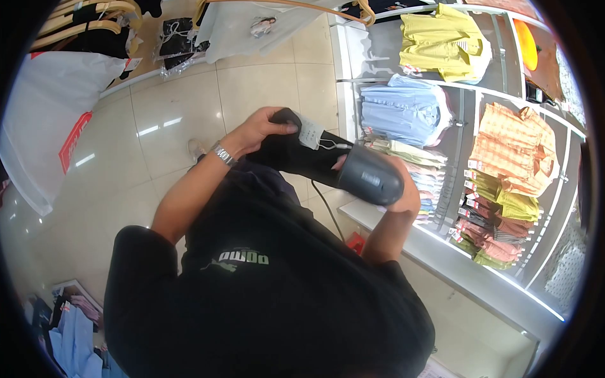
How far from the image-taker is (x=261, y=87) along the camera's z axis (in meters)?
1.134

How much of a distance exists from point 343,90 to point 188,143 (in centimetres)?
118.7

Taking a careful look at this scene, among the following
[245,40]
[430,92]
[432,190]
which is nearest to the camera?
[245,40]

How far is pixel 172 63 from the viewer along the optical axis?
704 millimetres

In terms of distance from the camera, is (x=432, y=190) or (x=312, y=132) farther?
(x=432, y=190)

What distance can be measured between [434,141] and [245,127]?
119.8 centimetres

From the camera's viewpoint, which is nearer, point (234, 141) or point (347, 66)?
point (234, 141)

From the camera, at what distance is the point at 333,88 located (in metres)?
1.409

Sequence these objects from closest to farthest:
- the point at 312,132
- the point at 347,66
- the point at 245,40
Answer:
the point at 312,132
the point at 245,40
the point at 347,66

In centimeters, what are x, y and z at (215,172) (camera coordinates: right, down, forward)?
(-16.2, -3.1, 33.7)

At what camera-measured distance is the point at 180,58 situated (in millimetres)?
708

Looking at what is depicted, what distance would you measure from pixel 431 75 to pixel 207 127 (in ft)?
4.918

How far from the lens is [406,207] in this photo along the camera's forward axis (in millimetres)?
281

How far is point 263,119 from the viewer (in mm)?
332

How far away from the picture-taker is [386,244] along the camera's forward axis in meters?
0.375

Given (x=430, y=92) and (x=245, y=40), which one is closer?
(x=245, y=40)

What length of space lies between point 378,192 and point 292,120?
7.99 inches

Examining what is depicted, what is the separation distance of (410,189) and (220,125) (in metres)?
1.121

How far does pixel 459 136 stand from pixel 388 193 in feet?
3.630

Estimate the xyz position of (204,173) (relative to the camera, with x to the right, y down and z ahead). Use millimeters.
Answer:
(-183, -29, 332)

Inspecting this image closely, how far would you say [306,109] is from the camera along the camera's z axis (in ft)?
4.460

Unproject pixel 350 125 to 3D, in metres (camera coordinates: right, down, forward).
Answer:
(0.393, -0.519, 1.508)

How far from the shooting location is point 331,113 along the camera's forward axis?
1.486 metres
